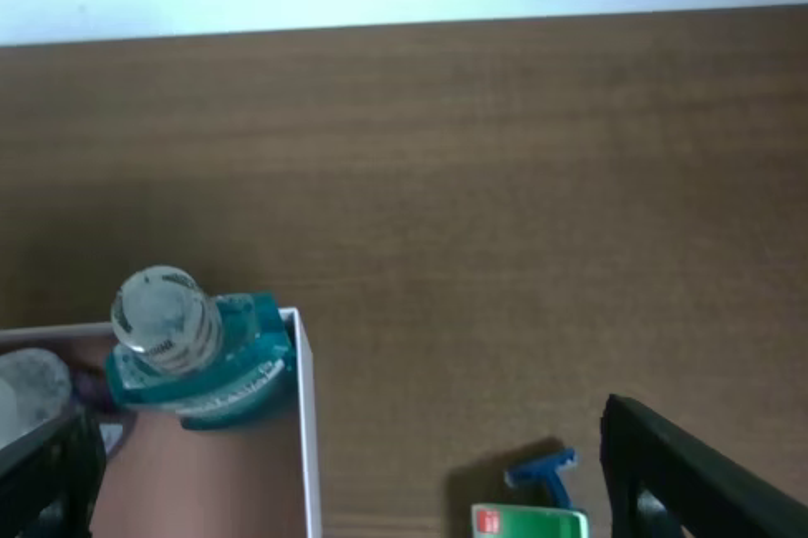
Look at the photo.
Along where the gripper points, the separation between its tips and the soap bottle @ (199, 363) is 3 inches.
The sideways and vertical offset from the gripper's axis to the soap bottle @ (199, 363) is 2 inches to the left and 2 inches down.
